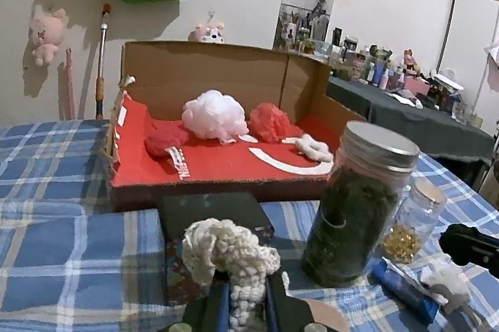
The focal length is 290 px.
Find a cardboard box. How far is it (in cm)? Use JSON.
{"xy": [173, 73], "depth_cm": 42.4}
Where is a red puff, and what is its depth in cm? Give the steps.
Location: (270, 123)
Opposite edges: (257, 137), (286, 114)
Size in pixels = √((286 - 257)² + (137 - 114)²) = 37 px
Actual size ≈ 6.0 cm
Depth = focal length × actual size / size in pixels = 290 × 6.0 / 37 = 47.0 cm
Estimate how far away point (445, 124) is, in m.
1.03
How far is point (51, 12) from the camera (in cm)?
84.9
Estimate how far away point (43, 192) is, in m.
0.26
